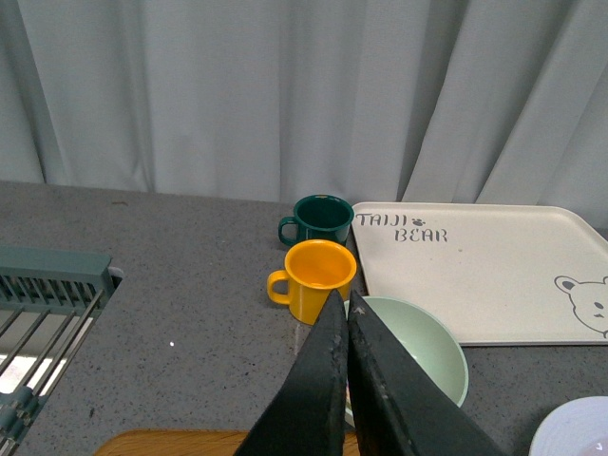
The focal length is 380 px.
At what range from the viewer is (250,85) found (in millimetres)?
511

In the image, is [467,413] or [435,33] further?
[435,33]

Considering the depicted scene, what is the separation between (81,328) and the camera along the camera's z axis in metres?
0.448

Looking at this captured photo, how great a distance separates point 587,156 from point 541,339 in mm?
309

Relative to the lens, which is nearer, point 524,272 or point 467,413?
point 467,413

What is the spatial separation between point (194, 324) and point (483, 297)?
1.148 ft

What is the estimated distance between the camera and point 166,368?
1.205 ft

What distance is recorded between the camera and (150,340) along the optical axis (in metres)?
0.393

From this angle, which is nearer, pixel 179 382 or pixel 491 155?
pixel 179 382

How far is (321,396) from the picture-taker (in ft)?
0.209

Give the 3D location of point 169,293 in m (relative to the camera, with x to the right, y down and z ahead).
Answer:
(-0.159, 0.071, 0.450)

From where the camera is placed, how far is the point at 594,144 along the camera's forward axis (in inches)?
21.38

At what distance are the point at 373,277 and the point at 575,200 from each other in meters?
0.377

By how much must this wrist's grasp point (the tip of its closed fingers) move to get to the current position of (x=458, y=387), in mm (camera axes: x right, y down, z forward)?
(119, 110, 213)

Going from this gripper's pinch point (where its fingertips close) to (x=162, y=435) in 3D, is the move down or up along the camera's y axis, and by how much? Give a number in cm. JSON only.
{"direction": "down", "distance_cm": 14.5}

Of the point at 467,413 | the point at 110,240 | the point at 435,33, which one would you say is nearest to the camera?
the point at 467,413

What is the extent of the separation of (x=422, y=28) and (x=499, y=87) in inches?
5.42

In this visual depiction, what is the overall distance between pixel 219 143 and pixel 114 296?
0.263 meters

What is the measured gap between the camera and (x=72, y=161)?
0.604 m

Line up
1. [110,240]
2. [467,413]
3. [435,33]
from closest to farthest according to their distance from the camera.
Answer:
1. [467,413]
2. [435,33]
3. [110,240]

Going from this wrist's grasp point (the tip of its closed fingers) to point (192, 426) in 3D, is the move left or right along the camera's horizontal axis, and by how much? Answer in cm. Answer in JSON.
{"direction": "left", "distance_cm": 10.6}

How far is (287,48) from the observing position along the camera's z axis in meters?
0.493

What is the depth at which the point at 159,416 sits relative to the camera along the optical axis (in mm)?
328

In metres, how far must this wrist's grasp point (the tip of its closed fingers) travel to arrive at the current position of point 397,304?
0.291

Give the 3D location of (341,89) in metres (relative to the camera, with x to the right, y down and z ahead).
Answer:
(0.052, -0.196, 0.516)

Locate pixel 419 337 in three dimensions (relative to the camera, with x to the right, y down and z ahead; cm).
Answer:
(11.3, 10.2, 36.8)

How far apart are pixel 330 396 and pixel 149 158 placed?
0.618 metres
